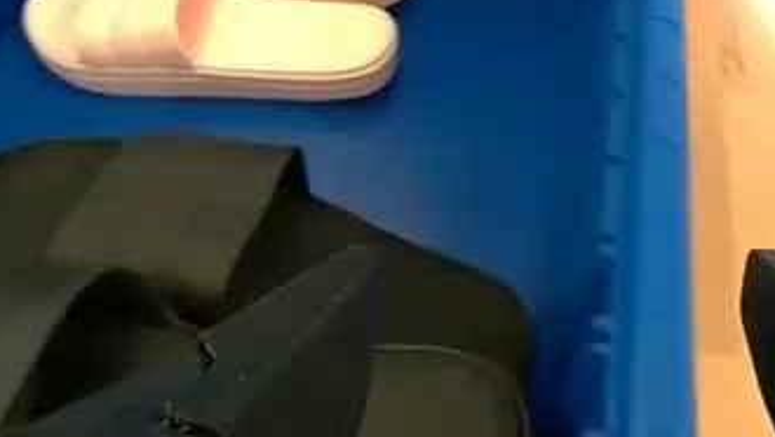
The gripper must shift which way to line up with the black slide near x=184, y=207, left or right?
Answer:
left
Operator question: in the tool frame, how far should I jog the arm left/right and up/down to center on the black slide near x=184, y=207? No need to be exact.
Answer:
15 cm to the left, then 8 cm down
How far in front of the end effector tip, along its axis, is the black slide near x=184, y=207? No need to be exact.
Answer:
21 cm
